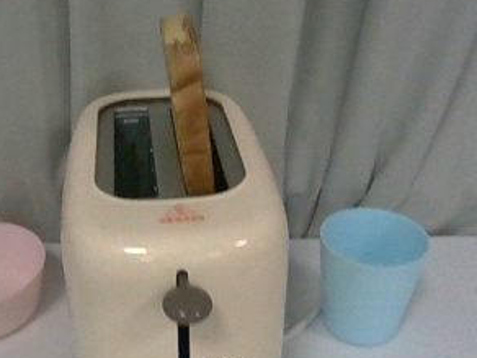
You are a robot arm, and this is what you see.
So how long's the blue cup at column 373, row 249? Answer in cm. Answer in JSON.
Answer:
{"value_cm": 9.9}
